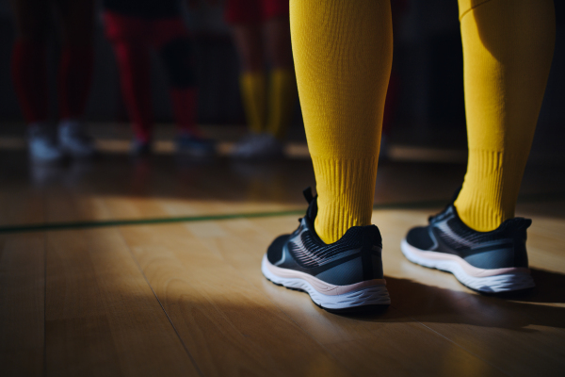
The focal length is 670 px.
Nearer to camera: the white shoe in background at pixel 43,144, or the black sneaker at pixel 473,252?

black sneaker

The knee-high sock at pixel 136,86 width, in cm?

11.0

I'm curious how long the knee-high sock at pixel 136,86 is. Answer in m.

0.383

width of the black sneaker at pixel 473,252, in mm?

101

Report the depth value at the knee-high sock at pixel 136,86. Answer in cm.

256.1

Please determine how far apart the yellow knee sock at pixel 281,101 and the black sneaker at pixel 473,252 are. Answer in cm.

132.6

